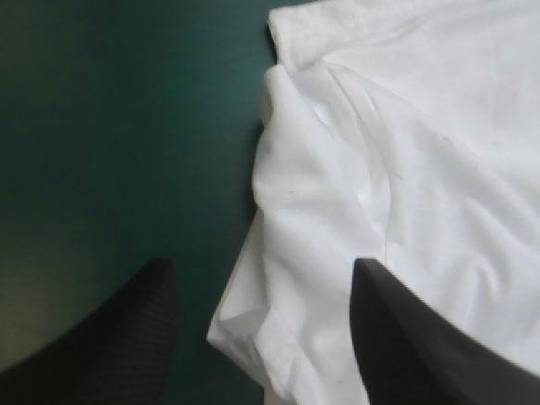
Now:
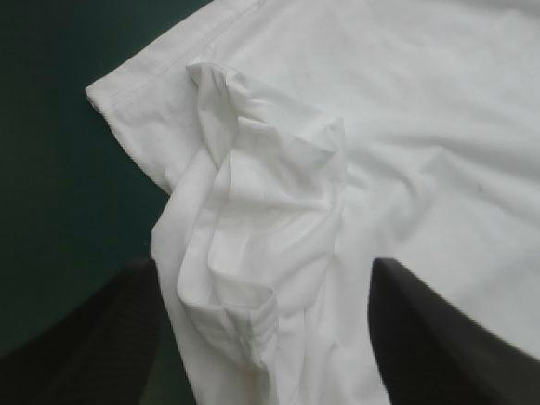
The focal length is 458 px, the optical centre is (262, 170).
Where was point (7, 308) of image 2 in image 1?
[85, 216]
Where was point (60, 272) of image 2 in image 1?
[159, 200]
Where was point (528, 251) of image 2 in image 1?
out of view
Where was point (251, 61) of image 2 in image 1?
[453, 54]
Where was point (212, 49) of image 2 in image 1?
[414, 24]
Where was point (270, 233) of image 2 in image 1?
[406, 251]
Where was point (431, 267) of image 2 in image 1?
out of view
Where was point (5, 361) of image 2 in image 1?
on the gripper
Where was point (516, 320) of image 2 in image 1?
out of view
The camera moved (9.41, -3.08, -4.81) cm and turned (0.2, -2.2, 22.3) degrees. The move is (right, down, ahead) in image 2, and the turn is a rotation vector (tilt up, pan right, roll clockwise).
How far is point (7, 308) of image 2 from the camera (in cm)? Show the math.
Same point in image 1: (85, 216)
Lens distortion: small
With the camera's turn undone = (85, 216) rotated by (-0.2, 2.2, -22.3) degrees = (135, 277)
Disparity in x = 135 - 7 = 128 px
Pixels from centre = 135 - 262 = -127 px
Depth = (focal length × move right - pixels from centre × move ahead) / disparity = (458 × 9.41 - (-127) × (-4.81)) / 128 = (4309.78 - 610.87) / 128 = 3698.91 / 128 = 28.9 cm
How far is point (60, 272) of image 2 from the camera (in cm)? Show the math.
Same point in image 1: (159, 200)
Lens distortion: small
With the camera's turn undone = (159, 200) rotated by (-0.2, 2.2, -22.3) degrees = (196, 235)
Disparity in x = 196 - 60 = 136 px
Pixels from centre = 196 - 262 = -66 px
Depth = (focal length × move right - pixels from centre × move ahead) / disparity = (458 × 9.41 - (-66) × (-4.81)) / 136 = (4309.78 - 317.46) / 136 = 3992.32 / 136 = 29.4 cm
